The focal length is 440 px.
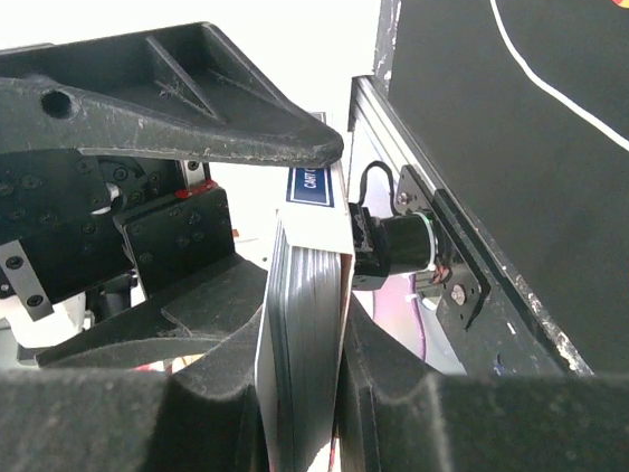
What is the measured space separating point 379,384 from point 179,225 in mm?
149

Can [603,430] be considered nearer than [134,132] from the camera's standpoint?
Yes

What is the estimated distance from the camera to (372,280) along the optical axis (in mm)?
436

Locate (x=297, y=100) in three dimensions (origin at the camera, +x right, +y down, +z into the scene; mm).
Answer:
(-26, -208, 674)

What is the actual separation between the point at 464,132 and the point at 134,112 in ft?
1.083

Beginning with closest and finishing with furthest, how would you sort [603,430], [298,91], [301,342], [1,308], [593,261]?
[603,430]
[301,342]
[1,308]
[593,261]
[298,91]

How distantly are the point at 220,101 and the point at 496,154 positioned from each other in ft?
0.892

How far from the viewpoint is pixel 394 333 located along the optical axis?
2.167ft

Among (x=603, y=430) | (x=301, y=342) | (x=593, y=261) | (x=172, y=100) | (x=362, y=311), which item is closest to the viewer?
(x=603, y=430)

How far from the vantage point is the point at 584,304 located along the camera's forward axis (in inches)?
10.85

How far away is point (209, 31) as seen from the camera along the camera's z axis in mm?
159

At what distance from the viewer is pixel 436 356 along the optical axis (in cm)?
52.2

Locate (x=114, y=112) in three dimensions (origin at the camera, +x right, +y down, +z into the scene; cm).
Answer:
(-5.6, -3.4, 12.2)

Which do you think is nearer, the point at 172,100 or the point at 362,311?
the point at 362,311

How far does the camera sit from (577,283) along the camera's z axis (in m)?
0.280

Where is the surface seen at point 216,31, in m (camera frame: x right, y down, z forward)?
(-0.036, -0.074, 0.159)

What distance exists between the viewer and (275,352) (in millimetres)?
91

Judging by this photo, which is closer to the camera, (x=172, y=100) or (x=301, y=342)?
(x=301, y=342)

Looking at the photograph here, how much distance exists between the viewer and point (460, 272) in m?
0.426

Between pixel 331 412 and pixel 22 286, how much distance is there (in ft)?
0.464

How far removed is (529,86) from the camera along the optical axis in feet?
0.981

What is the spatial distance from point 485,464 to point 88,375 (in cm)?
3.0

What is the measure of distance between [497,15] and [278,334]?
0.326 m
